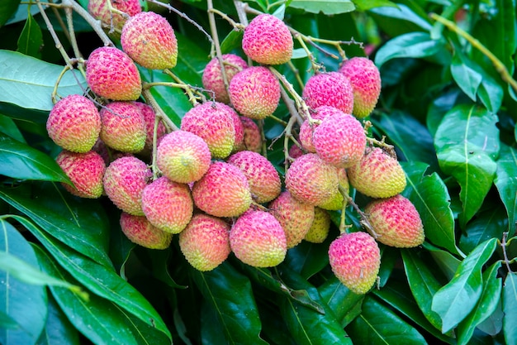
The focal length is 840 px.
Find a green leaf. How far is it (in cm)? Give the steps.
Pixel: (468, 153)
Edges: (464, 226), (466, 104)
Size in the image = √((466 - 464)² + (226 - 104)²) = 122 px
Real size ≈ 7.9 cm
Depth = focal length × real size / size in the image = 840 × 7.9 / 122 = 54.4 cm
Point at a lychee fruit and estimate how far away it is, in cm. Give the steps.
Pixel: (362, 84)
Edges: (358, 56), (367, 115)
Size in the image = √((367 - 358)² + (115 - 56)²) = 60 px
Real size ≈ 3.7 cm
Depth = focal length × real size / size in the image = 840 × 3.7 / 60 = 51.8 cm
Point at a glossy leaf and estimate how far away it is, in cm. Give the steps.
Pixel: (462, 287)
Edges: (442, 331), (492, 238)
Size in the image = √((492 - 442)² + (331 - 238)²) = 106 px
Real size ≈ 5.8 cm
Depth = focal length × real size / size in the image = 840 × 5.8 / 106 = 46.0 cm
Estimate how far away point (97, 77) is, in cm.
46.7
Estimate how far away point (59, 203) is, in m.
0.499
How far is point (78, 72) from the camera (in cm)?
49.9
